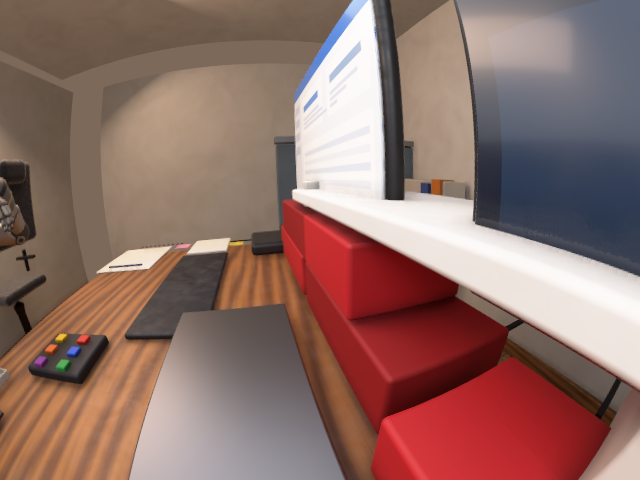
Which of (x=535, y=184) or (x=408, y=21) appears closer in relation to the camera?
(x=535, y=184)

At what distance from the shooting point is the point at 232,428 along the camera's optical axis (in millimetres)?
251

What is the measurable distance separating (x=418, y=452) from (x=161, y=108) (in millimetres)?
3127

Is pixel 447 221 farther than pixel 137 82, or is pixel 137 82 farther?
pixel 137 82

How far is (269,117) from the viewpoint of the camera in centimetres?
251.9

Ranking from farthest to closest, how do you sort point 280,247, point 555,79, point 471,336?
point 280,247 > point 471,336 > point 555,79

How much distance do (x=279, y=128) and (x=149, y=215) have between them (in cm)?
171.1

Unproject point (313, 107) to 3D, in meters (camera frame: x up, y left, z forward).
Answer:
(0.415, 0.020, 0.740)

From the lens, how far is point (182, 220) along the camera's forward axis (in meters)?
2.524

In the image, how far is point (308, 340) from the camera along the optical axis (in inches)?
20.31

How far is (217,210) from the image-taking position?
2606mm

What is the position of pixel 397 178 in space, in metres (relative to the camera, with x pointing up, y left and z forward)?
(0.095, -0.120, 0.381)

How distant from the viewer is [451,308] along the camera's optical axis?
1.250 feet

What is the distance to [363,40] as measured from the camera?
0.368 metres

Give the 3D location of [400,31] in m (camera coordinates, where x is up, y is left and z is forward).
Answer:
(2.456, -0.948, 2.260)

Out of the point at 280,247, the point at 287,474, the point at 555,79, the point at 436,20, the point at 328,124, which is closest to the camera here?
the point at 555,79

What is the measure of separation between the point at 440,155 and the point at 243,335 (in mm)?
2026

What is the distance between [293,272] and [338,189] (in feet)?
1.274

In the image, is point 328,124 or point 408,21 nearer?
point 328,124

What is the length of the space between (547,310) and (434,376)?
0.725ft

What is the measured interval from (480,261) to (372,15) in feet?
1.439

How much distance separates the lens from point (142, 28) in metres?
1.598

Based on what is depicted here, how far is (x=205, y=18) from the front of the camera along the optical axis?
1788mm
